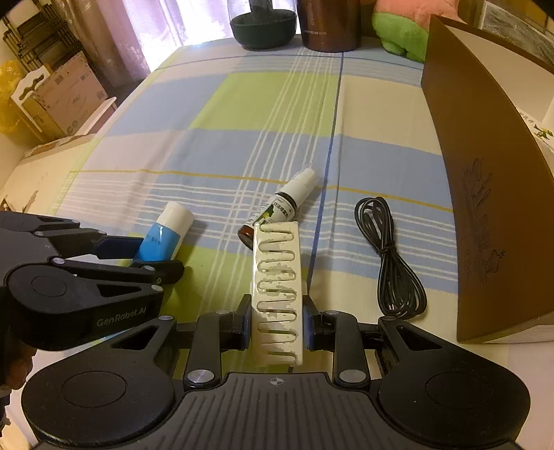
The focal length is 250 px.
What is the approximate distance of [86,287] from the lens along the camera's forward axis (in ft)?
0.307

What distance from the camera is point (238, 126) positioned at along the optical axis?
278 millimetres

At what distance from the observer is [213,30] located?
3.517 ft

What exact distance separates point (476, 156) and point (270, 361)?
194mm

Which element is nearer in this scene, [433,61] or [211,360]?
[211,360]

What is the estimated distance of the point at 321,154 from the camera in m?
0.241

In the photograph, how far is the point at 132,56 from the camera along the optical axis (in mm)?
1224

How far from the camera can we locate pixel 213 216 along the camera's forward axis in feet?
0.733

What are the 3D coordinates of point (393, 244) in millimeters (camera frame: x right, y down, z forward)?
(82, 3, 170)

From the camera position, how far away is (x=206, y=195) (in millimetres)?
236

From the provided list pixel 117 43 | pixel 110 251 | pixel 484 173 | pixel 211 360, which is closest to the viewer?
pixel 211 360

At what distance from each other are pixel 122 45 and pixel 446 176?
195.4cm

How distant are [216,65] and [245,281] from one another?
39.4 centimetres

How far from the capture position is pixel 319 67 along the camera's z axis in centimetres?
32.7

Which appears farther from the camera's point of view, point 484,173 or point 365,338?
point 484,173

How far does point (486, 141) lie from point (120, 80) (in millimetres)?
2174

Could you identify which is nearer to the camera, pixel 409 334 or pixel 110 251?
pixel 409 334

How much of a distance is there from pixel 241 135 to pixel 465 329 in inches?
10.93

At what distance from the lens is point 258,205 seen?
22.2cm

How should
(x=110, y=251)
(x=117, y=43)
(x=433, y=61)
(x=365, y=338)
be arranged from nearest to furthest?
(x=365, y=338) → (x=110, y=251) → (x=433, y=61) → (x=117, y=43)

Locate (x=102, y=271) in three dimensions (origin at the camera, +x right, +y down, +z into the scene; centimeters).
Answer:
(-9.3, 1.7, 11.6)

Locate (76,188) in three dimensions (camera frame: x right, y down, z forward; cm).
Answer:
(-28.3, -7.3, 28.1)

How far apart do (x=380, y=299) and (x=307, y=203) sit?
0.100 metres
